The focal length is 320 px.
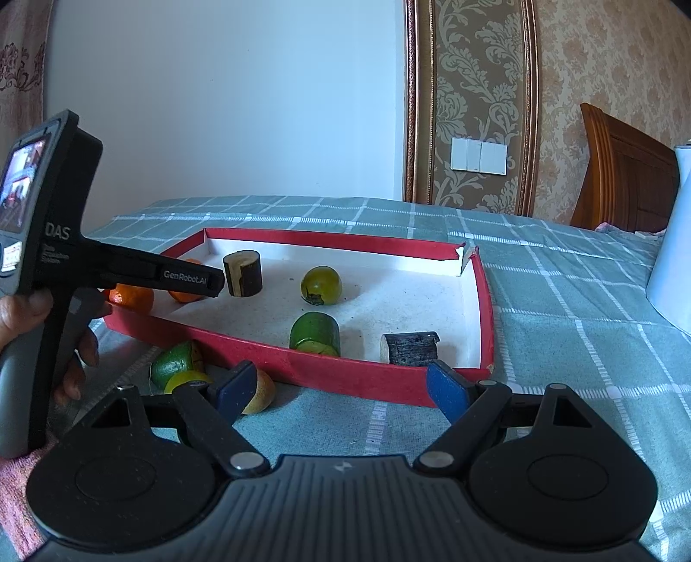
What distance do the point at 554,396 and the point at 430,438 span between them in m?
0.099

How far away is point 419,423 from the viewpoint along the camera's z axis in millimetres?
168

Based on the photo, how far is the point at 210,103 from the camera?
756 millimetres

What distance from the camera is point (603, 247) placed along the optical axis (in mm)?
441

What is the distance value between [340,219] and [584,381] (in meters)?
0.413

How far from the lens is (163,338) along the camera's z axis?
211mm

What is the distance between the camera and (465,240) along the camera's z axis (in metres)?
0.430

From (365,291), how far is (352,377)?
135 millimetres

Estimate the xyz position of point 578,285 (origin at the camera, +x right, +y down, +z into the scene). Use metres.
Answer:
(0.284, -0.004, 0.315)

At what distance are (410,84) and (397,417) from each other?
0.775 meters

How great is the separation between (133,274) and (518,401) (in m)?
0.186

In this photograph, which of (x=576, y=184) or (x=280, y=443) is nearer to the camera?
(x=280, y=443)

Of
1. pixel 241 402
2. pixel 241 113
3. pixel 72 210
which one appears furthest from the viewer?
pixel 241 113

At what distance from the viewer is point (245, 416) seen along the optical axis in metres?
0.172

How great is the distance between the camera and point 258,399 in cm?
16.5

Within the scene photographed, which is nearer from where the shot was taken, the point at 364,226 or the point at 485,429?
the point at 485,429

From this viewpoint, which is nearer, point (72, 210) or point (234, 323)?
point (72, 210)

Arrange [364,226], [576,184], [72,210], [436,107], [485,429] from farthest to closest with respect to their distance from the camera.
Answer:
[576,184] > [436,107] > [364,226] > [72,210] > [485,429]

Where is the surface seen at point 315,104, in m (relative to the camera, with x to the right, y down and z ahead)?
(-0.072, -0.500, 0.776)

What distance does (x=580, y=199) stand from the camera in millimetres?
834

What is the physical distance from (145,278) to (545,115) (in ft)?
3.561

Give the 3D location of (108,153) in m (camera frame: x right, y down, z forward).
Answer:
(-0.765, -0.440, 0.783)

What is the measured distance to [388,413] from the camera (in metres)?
0.176
